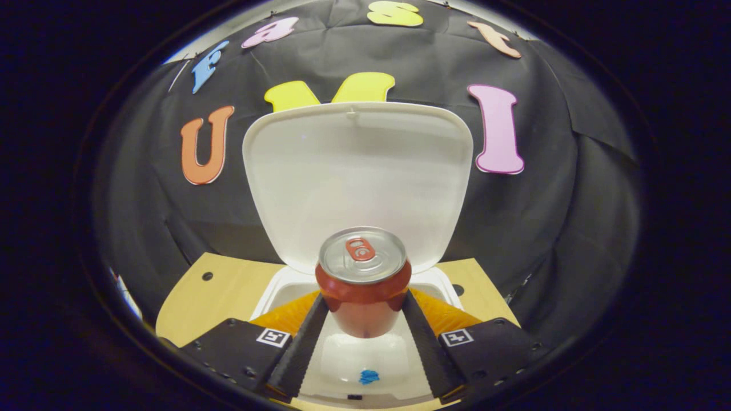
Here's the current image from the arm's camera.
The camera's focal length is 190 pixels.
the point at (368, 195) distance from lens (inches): 6.1
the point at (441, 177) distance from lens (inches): 5.6
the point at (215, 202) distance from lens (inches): 18.8
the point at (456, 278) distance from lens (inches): 20.0
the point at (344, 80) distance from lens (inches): 13.7
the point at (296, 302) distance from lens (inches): 4.4
